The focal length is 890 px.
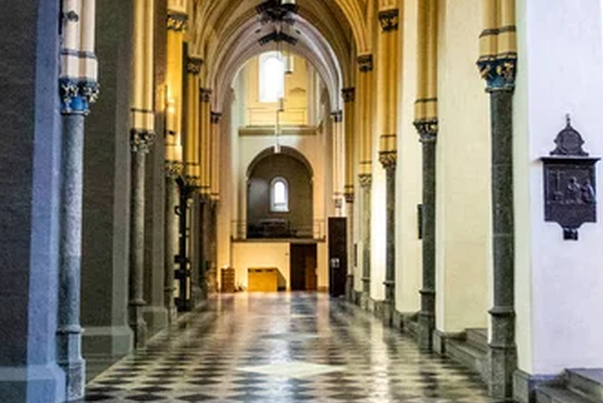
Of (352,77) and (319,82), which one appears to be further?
(319,82)

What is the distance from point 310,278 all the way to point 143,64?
87.9 feet

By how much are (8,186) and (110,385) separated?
2856mm

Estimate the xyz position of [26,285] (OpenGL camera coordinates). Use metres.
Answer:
(-2.34, -0.71, -7.57)

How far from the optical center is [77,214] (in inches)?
349

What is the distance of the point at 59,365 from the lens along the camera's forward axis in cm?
854

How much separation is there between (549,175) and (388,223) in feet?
32.7

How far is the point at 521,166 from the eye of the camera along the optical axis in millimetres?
8710

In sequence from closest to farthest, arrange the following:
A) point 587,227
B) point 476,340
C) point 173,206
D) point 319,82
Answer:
1. point 587,227
2. point 476,340
3. point 173,206
4. point 319,82

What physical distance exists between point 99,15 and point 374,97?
11628 mm

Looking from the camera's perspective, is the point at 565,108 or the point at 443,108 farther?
the point at 443,108

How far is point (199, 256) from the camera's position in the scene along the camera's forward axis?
2781cm

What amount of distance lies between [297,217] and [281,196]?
1345mm

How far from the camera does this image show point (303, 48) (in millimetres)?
35803

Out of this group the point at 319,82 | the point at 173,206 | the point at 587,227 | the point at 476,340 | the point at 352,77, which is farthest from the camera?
the point at 319,82

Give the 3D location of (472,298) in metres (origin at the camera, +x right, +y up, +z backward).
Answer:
(2.40, -1.35, -12.77)

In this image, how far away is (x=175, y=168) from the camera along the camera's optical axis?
20.2m

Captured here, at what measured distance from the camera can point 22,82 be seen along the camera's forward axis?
25.1ft

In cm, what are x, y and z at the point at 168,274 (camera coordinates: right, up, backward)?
(-278, -152, -1870)

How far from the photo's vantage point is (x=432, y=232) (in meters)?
14.0

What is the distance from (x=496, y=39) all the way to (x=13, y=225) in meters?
5.01

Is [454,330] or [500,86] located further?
[454,330]

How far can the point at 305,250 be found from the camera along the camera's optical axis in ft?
131
